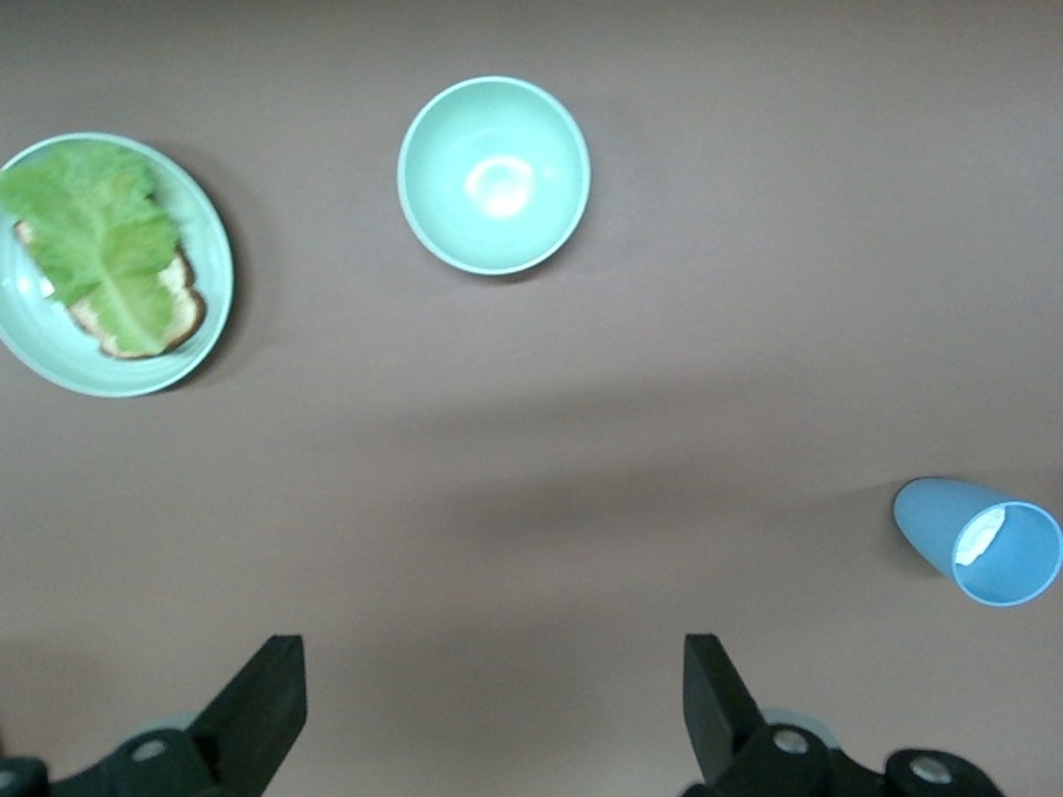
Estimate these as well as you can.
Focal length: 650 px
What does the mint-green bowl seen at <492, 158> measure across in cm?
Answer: ~13.6 centimetres
